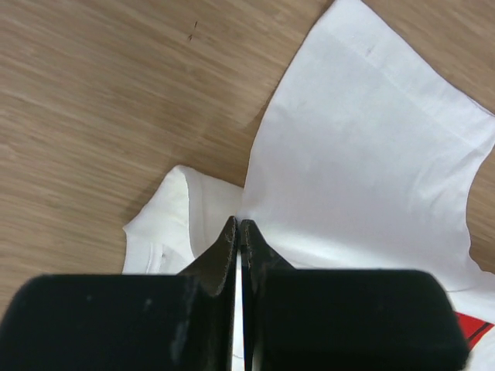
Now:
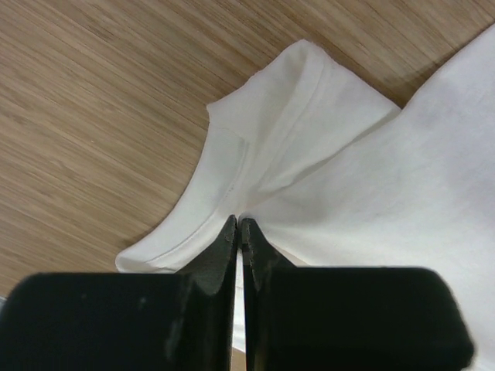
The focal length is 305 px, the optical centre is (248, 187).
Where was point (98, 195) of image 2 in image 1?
hidden
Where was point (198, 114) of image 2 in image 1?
[115, 234]
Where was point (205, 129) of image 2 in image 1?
[124, 241]
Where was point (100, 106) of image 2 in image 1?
[54, 243]
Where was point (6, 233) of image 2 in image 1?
out of view
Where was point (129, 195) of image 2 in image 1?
hidden
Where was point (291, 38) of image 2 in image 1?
[153, 189]
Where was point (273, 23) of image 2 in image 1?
[143, 185]
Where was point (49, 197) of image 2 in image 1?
hidden
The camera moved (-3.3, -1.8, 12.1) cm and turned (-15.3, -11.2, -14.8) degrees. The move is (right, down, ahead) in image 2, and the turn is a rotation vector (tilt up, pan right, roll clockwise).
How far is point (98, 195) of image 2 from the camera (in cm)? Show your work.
Match in image 1: hidden, so can't triangulate
Estimated depth ≈ 18.7 cm
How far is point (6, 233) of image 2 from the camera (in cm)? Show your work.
Match in image 1: out of view, so can't triangulate
Estimated depth ≈ 23.8 cm
